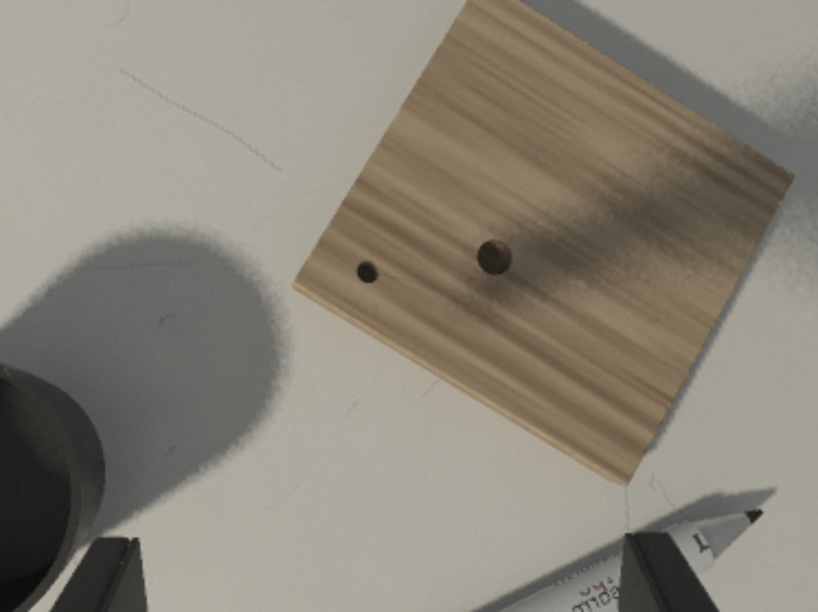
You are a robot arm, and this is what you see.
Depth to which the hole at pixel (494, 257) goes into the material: 1.0 centimeters
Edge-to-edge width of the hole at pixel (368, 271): 0.5 centimeters
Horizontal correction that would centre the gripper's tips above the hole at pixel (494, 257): 6.4 centimeters
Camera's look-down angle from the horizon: 81°
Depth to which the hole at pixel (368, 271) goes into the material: 0.8 centimeters
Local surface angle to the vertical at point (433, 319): 90°
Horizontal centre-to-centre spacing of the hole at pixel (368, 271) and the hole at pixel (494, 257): 2.9 centimeters
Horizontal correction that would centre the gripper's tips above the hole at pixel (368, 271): 5.1 centimeters
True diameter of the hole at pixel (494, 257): 0.8 centimeters
